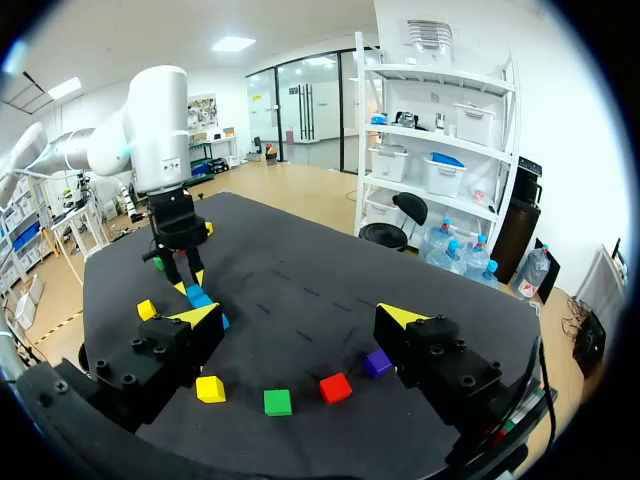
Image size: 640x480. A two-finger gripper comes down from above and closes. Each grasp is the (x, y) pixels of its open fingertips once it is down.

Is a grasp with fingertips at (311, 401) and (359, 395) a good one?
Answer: Yes

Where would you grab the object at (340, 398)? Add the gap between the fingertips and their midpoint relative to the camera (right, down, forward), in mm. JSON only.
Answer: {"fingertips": [[314, 399], [352, 383]], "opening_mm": 53, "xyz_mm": [38, 202, 210]}

